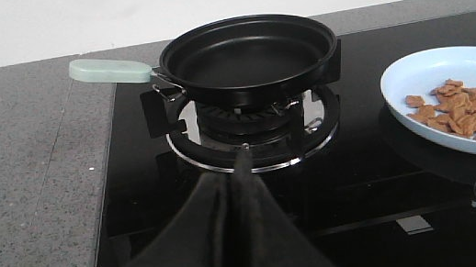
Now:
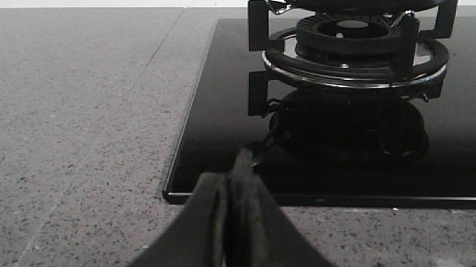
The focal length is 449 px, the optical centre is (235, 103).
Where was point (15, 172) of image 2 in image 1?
out of view
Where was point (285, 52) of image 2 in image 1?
[188, 130]
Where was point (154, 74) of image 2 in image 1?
[57, 182]
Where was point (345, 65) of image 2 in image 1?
[246, 145]
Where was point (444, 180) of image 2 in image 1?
out of view
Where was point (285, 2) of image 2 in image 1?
[177, 88]
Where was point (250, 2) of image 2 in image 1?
[142, 96]
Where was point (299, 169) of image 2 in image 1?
out of view
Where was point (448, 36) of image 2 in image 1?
[337, 78]
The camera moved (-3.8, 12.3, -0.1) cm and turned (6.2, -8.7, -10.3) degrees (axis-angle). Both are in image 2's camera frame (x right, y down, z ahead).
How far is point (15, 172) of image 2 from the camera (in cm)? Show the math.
Match in image 1: out of view, so can't triangulate
Depth ~ 28.1 cm
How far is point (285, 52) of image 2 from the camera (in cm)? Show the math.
Match in image 1: (188, 130)
Lens distortion: small
Corrected for the turn = (188, 130) rotated by (-6.2, 8.7, 10.3) degrees = (247, 176)
Disparity in y = 176 - 52 = 124 px
Pixels from centre = 176 - 103 = 73 px
Depth = (focal length * move down - pixels from centre * move ahead) / disparity = (449 * 12.3 - 73 * (-0.1)) / 124 = (5522.7 - (-7.3)) / 124 = 5530 / 124 = 44.6 cm
